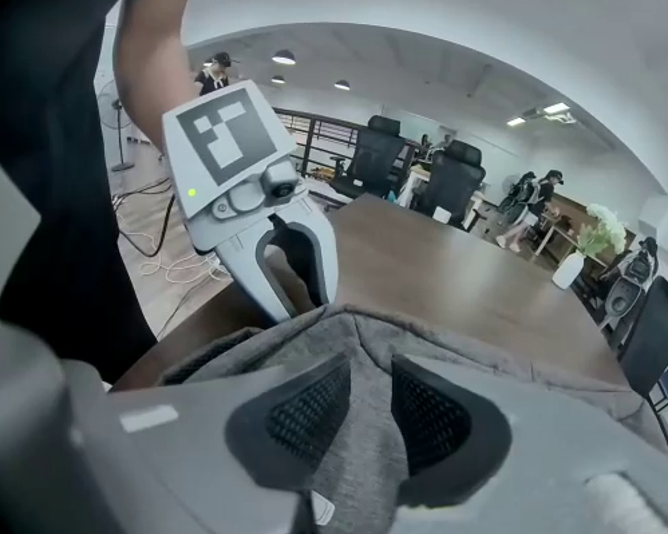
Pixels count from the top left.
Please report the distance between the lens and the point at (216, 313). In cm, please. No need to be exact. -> 21 centimetres
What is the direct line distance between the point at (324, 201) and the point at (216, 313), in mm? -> 2394 millimetres
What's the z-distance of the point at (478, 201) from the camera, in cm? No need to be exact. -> 157 centimetres
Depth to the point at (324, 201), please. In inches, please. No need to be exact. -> 96 inches
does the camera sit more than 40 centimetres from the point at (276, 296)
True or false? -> False
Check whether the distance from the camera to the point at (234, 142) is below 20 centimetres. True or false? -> True
